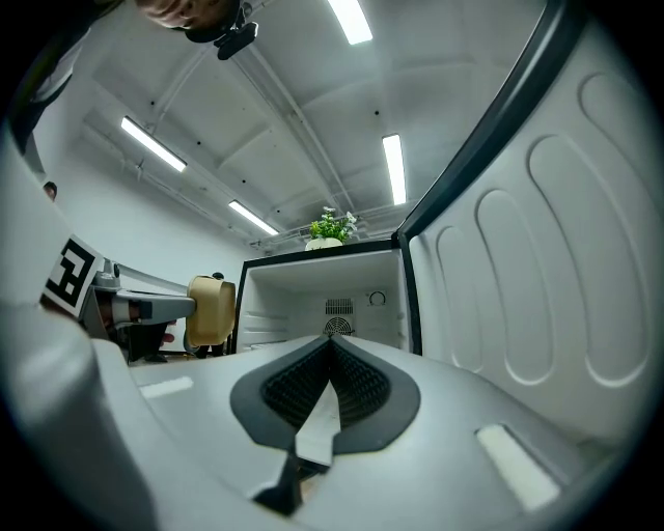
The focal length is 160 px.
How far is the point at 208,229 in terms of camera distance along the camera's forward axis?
3.12 metres

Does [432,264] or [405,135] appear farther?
[405,135]

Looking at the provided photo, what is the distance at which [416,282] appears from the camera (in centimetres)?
18.0

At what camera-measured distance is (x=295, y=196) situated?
317.5 centimetres

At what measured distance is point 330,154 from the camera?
7.690ft

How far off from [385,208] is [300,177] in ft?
5.67

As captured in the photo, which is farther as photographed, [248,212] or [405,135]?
[248,212]

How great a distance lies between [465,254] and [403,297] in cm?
15.1

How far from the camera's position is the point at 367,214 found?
10.116 feet

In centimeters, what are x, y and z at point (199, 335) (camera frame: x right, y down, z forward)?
(-18.5, 10.3, 16.7)

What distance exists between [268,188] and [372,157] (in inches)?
83.20

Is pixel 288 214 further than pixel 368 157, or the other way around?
pixel 288 214

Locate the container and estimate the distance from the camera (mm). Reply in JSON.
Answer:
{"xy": [211, 310], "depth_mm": 178}

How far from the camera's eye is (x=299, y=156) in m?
2.14

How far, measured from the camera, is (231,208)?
123.66 inches

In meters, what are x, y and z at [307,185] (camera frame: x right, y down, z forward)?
(-0.495, -1.511, 2.882)

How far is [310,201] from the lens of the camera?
331.2 centimetres

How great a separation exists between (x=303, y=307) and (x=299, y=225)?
12.792 ft
